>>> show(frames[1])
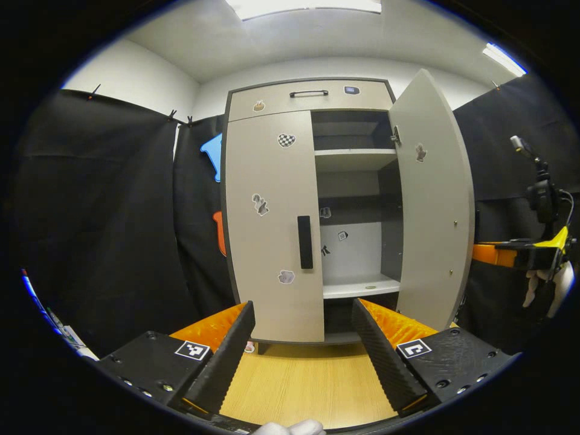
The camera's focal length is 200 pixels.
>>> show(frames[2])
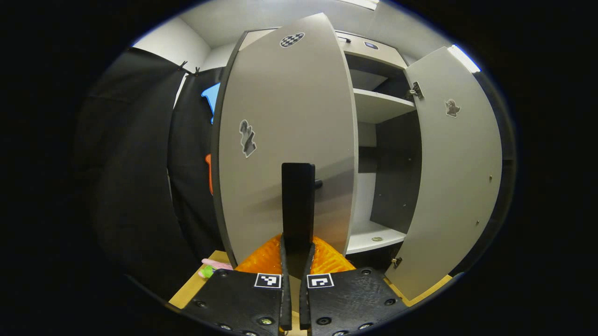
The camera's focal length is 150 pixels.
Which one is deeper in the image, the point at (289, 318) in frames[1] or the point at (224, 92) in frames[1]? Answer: the point at (224, 92) in frames[1]
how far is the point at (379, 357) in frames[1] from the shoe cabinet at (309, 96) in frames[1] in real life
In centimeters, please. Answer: 64.4 cm
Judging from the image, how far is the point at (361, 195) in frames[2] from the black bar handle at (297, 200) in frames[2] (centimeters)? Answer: 48.5 cm
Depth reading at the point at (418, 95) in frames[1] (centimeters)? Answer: 24.9 cm
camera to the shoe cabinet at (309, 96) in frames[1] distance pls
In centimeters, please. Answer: 47.6 cm
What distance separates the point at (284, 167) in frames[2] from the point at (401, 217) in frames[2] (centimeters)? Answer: 42.9 cm
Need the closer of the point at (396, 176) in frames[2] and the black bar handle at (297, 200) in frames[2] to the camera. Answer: the black bar handle at (297, 200) in frames[2]
